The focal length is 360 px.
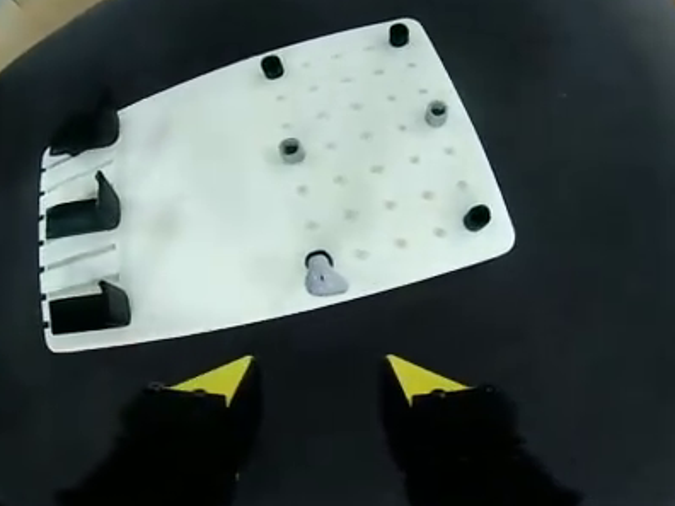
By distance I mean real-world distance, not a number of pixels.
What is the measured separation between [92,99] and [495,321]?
31.9 centimetres

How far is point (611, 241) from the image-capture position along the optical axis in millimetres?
165

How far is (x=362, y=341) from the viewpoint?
0.172 meters

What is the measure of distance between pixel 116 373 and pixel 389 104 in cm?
22.5

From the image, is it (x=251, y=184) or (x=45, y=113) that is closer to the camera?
(x=251, y=184)

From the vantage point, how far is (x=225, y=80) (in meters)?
0.199

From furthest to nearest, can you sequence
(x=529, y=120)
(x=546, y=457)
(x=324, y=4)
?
(x=324, y=4)
(x=529, y=120)
(x=546, y=457)

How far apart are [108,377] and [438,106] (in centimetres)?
24.8

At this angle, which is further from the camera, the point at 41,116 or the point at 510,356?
the point at 41,116

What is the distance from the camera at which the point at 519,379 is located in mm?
160

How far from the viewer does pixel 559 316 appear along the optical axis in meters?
0.163

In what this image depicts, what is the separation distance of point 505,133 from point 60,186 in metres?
0.296

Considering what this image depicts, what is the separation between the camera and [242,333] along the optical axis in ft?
0.583

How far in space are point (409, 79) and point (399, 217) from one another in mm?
84

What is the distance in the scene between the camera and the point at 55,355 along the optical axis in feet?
0.605

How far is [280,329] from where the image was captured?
0.177 meters

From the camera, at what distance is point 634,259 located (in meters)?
0.162

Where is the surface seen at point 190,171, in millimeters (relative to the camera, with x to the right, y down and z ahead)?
(-84, -46, 191)

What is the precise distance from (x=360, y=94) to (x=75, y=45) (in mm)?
296

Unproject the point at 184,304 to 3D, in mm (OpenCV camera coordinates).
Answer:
(-81, 28, 179)

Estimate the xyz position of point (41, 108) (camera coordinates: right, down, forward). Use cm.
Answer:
(-27.5, -13.0, 23.0)

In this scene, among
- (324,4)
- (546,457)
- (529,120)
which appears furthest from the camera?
(324,4)
